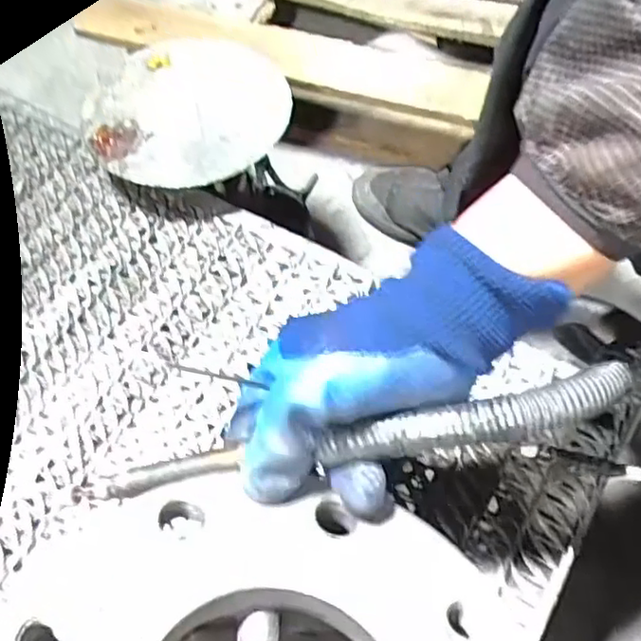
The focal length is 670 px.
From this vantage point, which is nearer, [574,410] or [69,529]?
[574,410]

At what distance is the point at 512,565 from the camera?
1.300ft

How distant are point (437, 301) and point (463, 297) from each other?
1.0cm

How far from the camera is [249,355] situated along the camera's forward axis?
47.6cm

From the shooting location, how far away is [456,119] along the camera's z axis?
69.1 centimetres

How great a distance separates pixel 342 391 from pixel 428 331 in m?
0.042

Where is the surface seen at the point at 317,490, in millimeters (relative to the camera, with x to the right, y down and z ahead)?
(-2, 79, 310)

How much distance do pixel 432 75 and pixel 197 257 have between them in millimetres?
338

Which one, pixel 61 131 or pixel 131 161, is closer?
pixel 131 161

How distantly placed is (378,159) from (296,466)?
58.3 cm

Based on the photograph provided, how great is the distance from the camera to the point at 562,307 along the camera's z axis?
0.890 ft

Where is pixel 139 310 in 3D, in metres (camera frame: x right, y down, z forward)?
(-0.135, -0.007, 0.498)

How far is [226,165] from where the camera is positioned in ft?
1.670

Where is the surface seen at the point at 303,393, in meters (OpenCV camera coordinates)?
(-0.007, 0.029, 0.271)

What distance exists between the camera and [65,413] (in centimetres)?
45.9

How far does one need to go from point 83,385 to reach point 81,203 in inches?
6.50

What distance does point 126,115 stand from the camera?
0.535m

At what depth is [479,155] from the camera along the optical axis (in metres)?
0.460

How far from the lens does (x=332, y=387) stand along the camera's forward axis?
270 millimetres

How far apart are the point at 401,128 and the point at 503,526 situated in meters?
0.528

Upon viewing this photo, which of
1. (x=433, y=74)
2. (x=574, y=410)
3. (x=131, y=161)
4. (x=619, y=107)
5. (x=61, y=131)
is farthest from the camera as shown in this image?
(x=433, y=74)

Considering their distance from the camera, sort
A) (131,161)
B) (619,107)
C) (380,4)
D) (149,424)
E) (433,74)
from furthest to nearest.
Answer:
(380,4)
(433,74)
(131,161)
(149,424)
(619,107)
